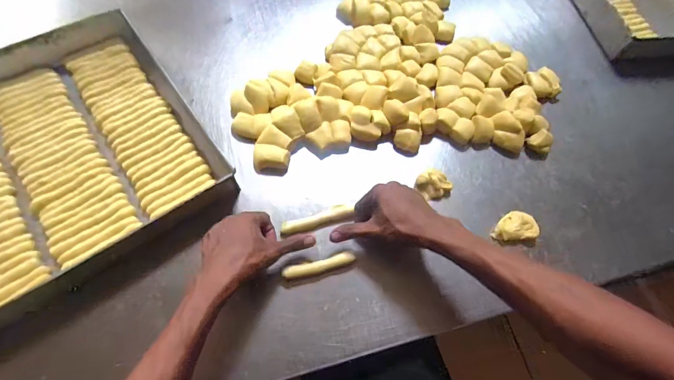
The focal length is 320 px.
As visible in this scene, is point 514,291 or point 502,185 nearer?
point 514,291

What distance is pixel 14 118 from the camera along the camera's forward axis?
0.523m

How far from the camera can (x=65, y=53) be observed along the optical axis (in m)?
0.577

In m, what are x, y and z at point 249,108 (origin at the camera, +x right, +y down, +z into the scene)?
(-0.151, -0.140, 0.554)

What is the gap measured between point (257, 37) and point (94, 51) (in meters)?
0.300

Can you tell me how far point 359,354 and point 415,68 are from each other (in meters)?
0.499

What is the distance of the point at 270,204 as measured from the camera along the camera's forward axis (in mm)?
498

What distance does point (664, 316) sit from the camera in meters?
0.409

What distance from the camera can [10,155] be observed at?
0.492 meters

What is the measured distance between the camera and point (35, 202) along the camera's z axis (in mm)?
461

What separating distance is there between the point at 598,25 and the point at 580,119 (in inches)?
10.73

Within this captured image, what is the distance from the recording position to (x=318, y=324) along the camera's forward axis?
1.414 ft

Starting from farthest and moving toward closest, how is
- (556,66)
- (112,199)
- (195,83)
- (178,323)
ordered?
(556,66) > (195,83) > (112,199) > (178,323)

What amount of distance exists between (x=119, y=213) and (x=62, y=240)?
3.00 inches

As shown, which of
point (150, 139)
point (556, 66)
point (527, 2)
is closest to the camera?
point (150, 139)

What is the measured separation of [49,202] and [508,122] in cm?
72.3

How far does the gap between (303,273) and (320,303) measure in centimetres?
4.6

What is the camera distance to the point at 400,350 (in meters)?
0.430

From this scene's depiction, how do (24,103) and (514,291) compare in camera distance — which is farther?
(24,103)

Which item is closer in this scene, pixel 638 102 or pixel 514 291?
pixel 514 291

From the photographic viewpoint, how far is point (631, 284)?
0.455m

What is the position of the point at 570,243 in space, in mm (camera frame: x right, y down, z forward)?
(354, 81, 488)

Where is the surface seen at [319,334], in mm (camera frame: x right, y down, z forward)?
(-23, 192, 427)
